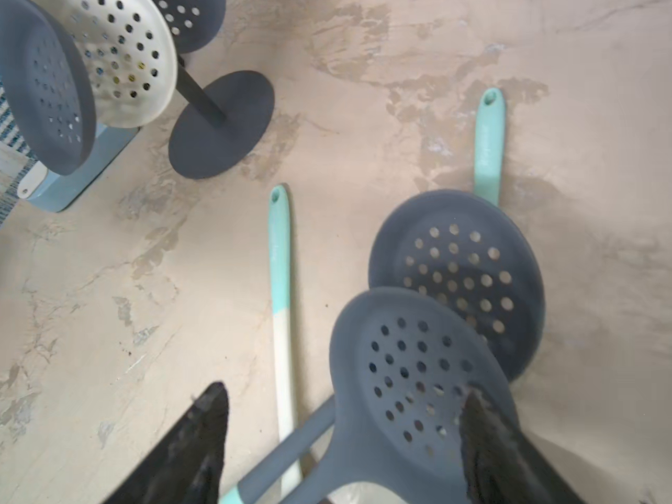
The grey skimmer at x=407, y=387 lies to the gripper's right.
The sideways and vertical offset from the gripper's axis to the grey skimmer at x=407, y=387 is 3.2 cm to the right and 7.3 cm down.
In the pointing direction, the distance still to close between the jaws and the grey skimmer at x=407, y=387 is 6.5 cm.
